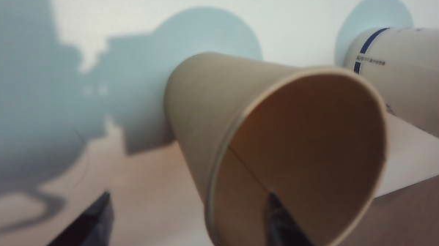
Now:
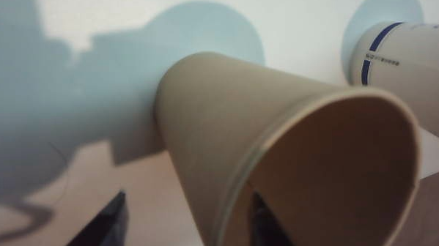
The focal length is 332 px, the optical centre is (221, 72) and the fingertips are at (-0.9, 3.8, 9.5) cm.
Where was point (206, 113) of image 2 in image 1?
[205, 95]
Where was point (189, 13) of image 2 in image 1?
[193, 18]
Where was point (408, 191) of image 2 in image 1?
[382, 163]
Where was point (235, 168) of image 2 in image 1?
[221, 133]
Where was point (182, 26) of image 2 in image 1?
[186, 30]
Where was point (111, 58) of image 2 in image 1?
[124, 58]
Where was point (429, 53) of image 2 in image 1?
[411, 52]
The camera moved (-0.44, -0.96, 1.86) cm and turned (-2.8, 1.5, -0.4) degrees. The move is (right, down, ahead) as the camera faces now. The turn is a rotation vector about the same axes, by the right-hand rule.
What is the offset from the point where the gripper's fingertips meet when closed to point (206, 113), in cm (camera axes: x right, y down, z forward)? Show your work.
Same point in image 1: (205, 95)
Lens distortion: small
With the camera's turn undone = (205, 95) rotated by (2.8, -1.5, 0.4) degrees = (196, 79)
Parallax in y = 79 - 113 = -34 px
Pixels from centre = 79 - 72 = 7 px
Depth = (focal length * move down - pixels from centre * move ahead) / parallax = (332 * (-0.96) - 7 * 1.86) / (-34) = (-318.72 - 13.02) / (-34) = -331.74 / (-34) = 9.8 cm
Right of the camera = (x - centre x) * depth / focal length = (206 - 221) * 9.8 / 332 = -0.4 cm
Down from the camera = (y - centre y) * depth / focal length = (113 - 72) * 9.8 / 332 = 1.2 cm
Offset = (right, down, depth) - fingertips = (-0.4, 1.2, 9.8) - (-0.9, 3.8, 9.5) = (0.5, -2.6, 0.3) cm
Is that point where the fingertips would close? no
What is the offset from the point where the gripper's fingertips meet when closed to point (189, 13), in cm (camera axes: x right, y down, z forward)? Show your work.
Same point in image 1: (193, 18)
Lens distortion: small, but the shift is too small to rely on once the turn is undone
Depth: about 15.9 cm
Right of the camera = (x - centre x) * depth / focal length = (189 - 221) * 15.9 / 332 = -1.5 cm
Down from the camera = (y - centre y) * depth / focal length = (13 - 72) * 15.9 / 332 = -2.8 cm
Offset = (right, down, depth) - fingertips = (-1.5, -2.8, 15.9) - (-0.9, 3.8, 9.5) = (-0.6, -6.6, 6.4) cm
Is that point where the fingertips would close? no
